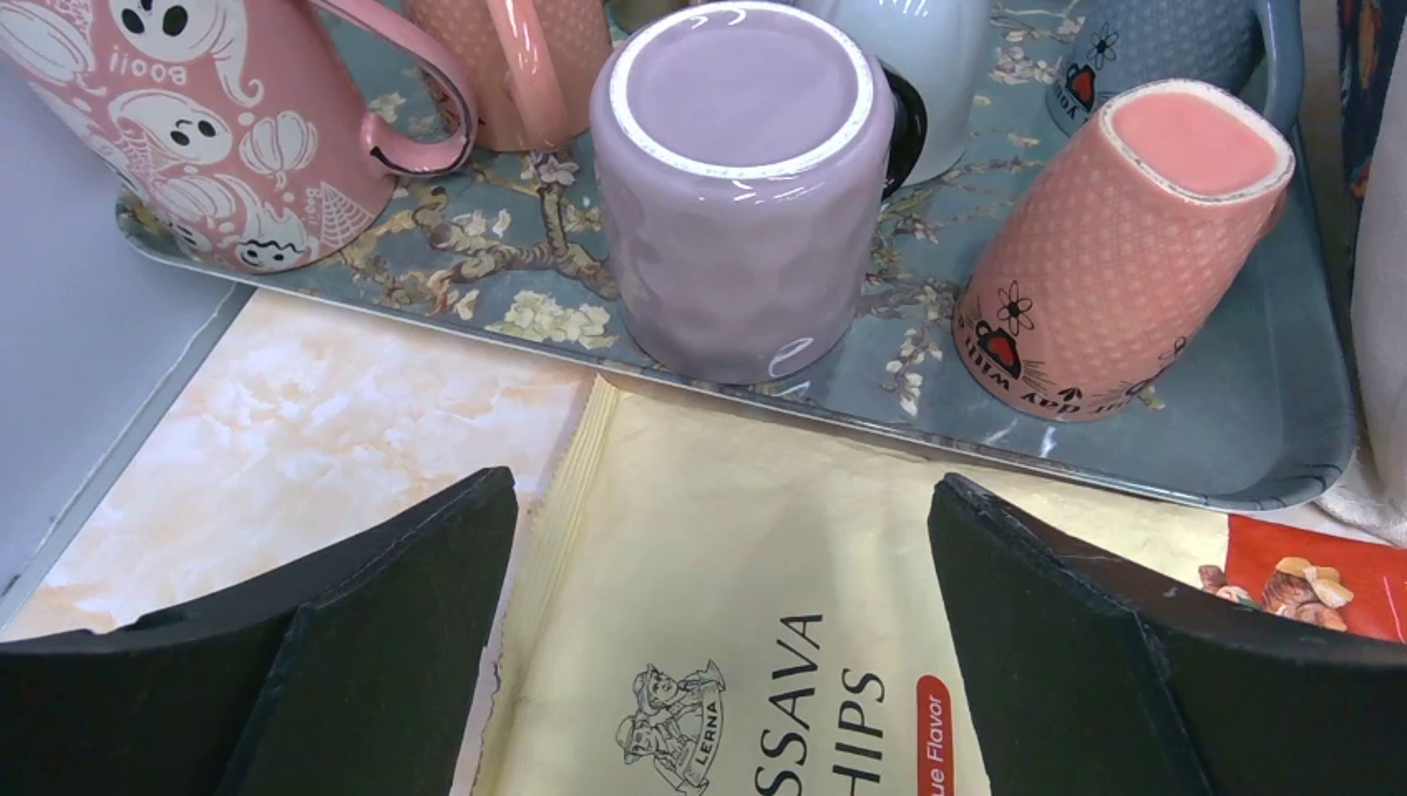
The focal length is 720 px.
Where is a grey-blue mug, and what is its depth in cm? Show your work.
Pixel: (1150, 40)
Edge pixels: (1057, 67), (1303, 67)
Size in pixels = 1303 - 1057 = 246 px
Real size ≈ 8.8 cm
Depth = focal length · real size / size in pixels = 720 · 8.8 / 246 = 25.8 cm
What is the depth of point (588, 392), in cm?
24.8
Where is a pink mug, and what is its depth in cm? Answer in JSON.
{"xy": [1145, 214], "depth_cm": 17.3}
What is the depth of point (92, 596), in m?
0.214
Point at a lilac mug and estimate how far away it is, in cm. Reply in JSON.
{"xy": [759, 125], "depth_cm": 18.7}
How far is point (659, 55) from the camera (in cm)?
19.9
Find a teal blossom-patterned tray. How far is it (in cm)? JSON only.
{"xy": [477, 261], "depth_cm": 27.5}
